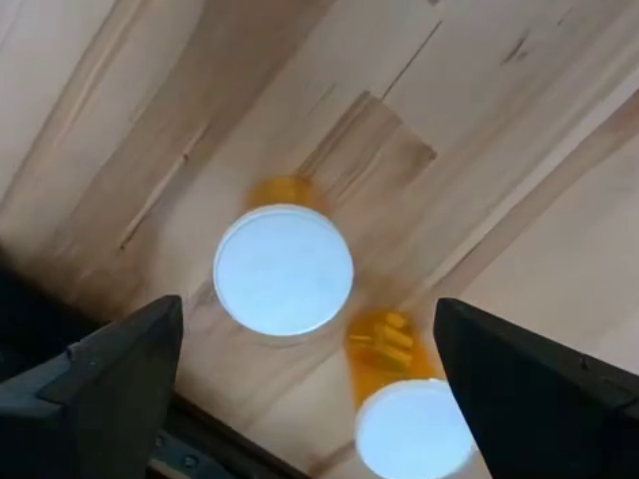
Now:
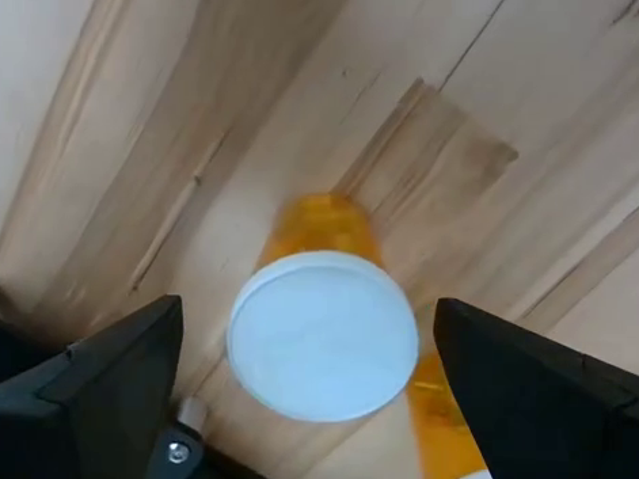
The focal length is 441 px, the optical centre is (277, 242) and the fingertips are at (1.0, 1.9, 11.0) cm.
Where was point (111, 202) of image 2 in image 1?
[110, 171]
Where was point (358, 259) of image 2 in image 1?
[316, 214]
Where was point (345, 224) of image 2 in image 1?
[302, 200]
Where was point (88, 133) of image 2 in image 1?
[98, 108]
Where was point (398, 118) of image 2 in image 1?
[348, 120]
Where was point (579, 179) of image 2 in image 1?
[480, 177]
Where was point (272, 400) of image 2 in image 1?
[242, 323]
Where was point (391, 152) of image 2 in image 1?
[341, 146]
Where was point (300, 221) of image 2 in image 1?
[266, 195]
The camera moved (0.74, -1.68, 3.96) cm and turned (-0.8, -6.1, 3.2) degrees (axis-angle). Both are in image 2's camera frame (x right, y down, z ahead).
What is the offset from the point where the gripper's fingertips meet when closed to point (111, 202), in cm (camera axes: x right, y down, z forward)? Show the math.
Match in image 1: (110, 171)
Lens distortion: small
Without the rotation = (110, 171) rotated by (0.8, 6.1, -3.2) degrees = (158, 175)
Parallax in x = 158 − 111 = 47 px
Pixels from centre = 158 − 277 = -119 px
Depth = (focal length × move right − pixels from centre × move ahead) / parallax = (441 × 0.74 − (-119) × 3.96) / 47 = (326.34 − (-471.24)) / 47 = 797.58 / 47 = 17.0 cm
Right of the camera = (x − centre x) × depth / focal length = (111 − 277) × 17.0 / 441 = -6.4 cm
Down from the camera = (y − centre y) × depth / focal length = (202 − 242) × 17.0 / 441 = -1.5 cm
Offset = (right, down, depth) − fingertips = (-6.4, -1.5, 17.0) − (1.0, 1.9, 11.0) = (-7.4, -3.4, 6.0) cm
Between the fingers? no
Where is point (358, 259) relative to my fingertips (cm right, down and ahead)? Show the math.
Match in image 1: (316, 214)
Lens distortion: small
Without the rotation = (316, 214) rotated by (0.8, 6.1, -3.2) degrees = (362, 204)
Parallax in y = 204 − 259 = -55 px
Pixels from centre = 204 − 242 = -38 px
Depth = (focal length × move down − pixels from centre × move ahead) / parallax = (441 × (-1.68) − (-38) × 3.96) / (-55) = (-740.88 − (-150.48)) / (-55) = -590.4 / (-55) = 10.7 cm
Right of the camera = (x − centre x) × depth / focal length = (358 − 277) × 10.7 / 441 = 2.0 cm
Down from the camera = (y − centre y) × depth / focal length = (259 − 242) × 10.7 / 441 = 0.4 cm
Offset = (right, down, depth) − fingertips = (2.0, 0.4, 10.7) − (1.0, 1.9, 11.0) = (1.0, -1.5, -0.3) cm
Between the fingers? maybe
